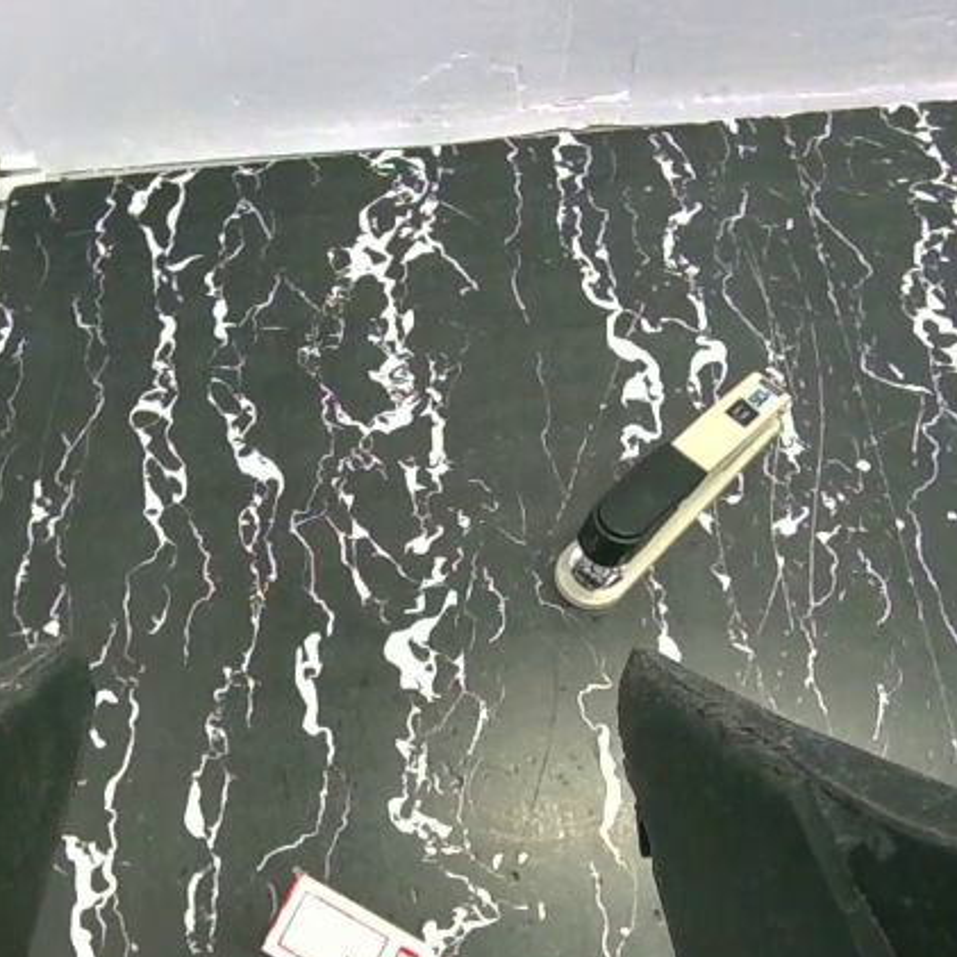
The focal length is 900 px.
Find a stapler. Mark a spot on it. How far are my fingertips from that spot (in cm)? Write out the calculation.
Where the fingertips would meet: at (349, 664), depth ≈ 14.9 cm
Stapler: at (646, 510), depth ≈ 40.0 cm
Ahead = object depth - fingertip depth = 40.0 - 14.9 = 25.1 cm
Right of the fingertips ≈ 13.0 cm
Down from the fingertips ≈ -3.7 cm
Total distance = √(ahead² + right² + down²) = √(25.1² + 13.0² + (-3.7)²) = 28.5 cm
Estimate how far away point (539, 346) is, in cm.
51.7
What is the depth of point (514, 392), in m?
0.51
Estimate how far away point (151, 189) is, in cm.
59.4
